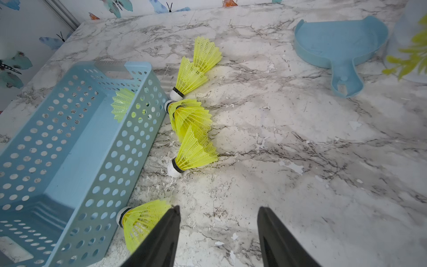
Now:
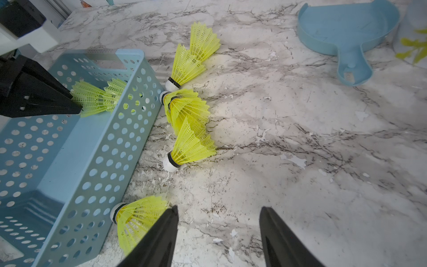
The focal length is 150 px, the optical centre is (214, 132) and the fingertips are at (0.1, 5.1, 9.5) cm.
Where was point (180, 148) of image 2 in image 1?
[184, 155]
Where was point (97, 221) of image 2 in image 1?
[104, 224]
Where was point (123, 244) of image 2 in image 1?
[130, 246]
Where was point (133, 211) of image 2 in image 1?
[139, 214]
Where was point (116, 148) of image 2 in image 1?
[123, 155]
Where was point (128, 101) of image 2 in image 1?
[135, 110]
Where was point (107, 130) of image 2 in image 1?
[117, 137]
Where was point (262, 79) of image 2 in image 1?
[262, 89]
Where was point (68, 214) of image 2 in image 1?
[78, 216]
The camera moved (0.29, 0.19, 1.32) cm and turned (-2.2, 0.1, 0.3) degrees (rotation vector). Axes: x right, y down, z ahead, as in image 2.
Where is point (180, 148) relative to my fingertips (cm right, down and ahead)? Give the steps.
Same point in image 1: (184, 155)
Lens distortion: small
Corrected for the turn = (184, 155) rotated by (2.2, -0.1, -0.3) degrees = (184, 149)
Parallax in x = 184 - 180 = 4 px, too small to triangulate
Depth by eye ≈ 20.5 cm
Right of the camera = (x - centre x) · depth / focal length = (180 - 214) · 20.5 / 150 = -4.6 cm
Down from the camera = (y - centre y) · depth / focal length = (148 - 132) · 20.5 / 150 = 2.2 cm
From the fingertips = (right, down, depth) - fingertips = (-4.6, 2.2, 20.5) - (0.1, 5.1, 9.5) = (-4.7, -2.9, 11.0) cm
Between the fingers? no
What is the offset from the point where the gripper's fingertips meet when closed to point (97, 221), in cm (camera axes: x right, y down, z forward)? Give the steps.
Same point in image 1: (104, 224)
Lens distortion: small, but non-square pixels can throw off triangulation
Depth by eye ≈ 20.1 cm
Right of the camera ≈ -15.8 cm
Down from the camera ≈ 11.1 cm
From the fingertips = (right, down, depth) - fingertips = (-15.8, 11.1, 20.1) - (0.1, 5.1, 9.5) = (-15.9, 6.0, 10.6) cm
Between the fingers? no
